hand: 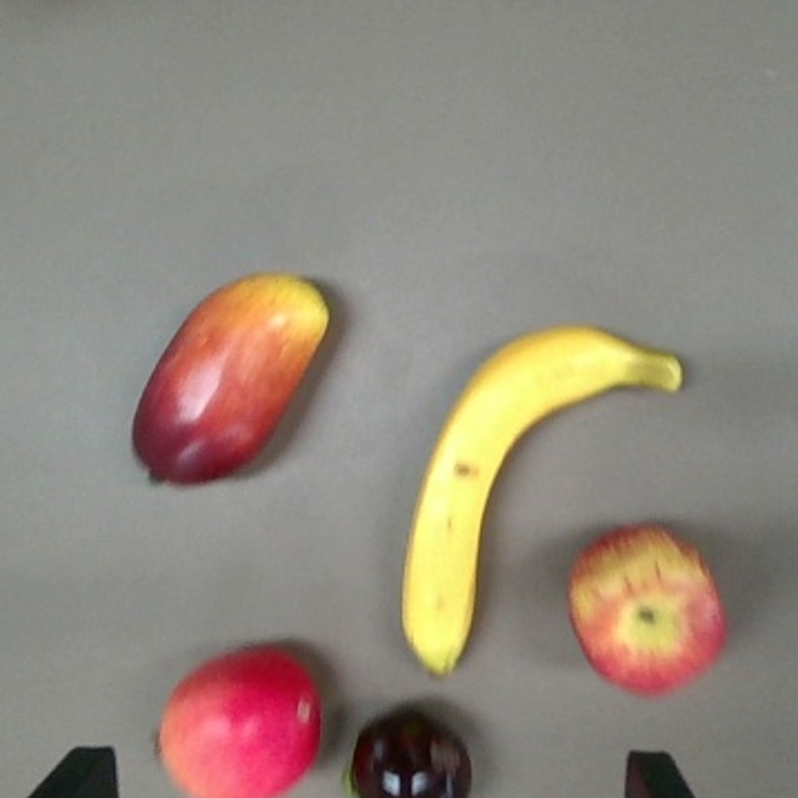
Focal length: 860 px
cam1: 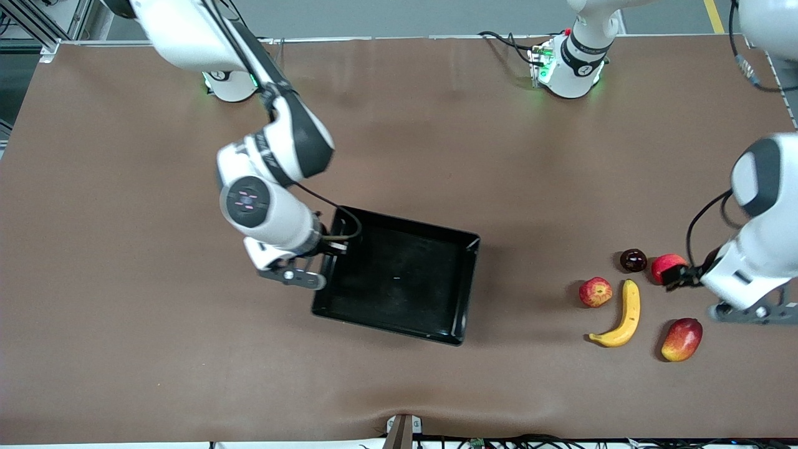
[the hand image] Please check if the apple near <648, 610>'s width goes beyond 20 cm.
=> No
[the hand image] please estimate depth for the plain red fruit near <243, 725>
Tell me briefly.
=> Roughly 40.6 cm.
